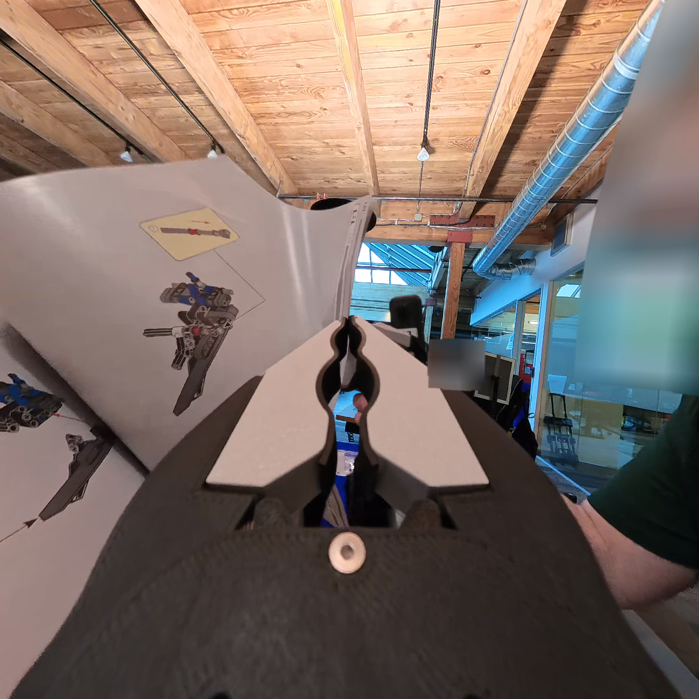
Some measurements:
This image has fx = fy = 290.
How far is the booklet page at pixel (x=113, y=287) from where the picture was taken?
0.162 metres
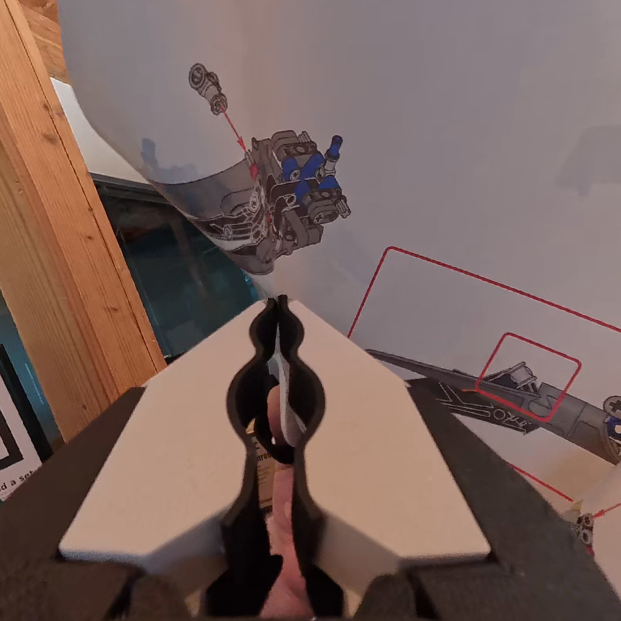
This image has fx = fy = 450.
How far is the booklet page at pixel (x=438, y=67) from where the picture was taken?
0.138 metres
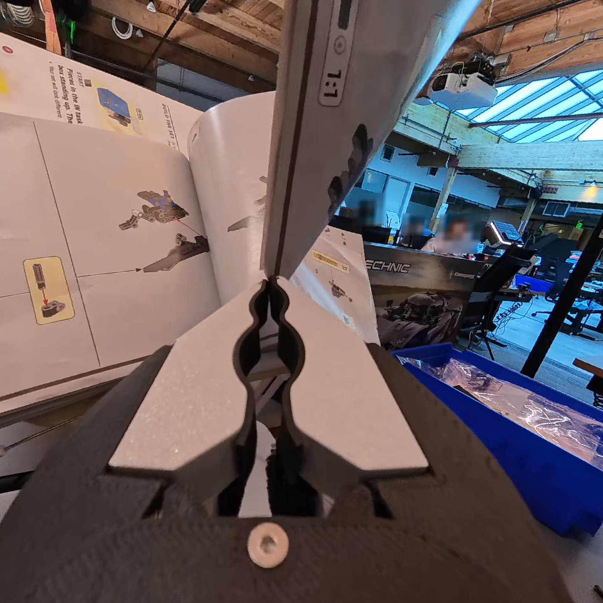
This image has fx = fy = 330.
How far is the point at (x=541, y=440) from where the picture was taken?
0.409 metres
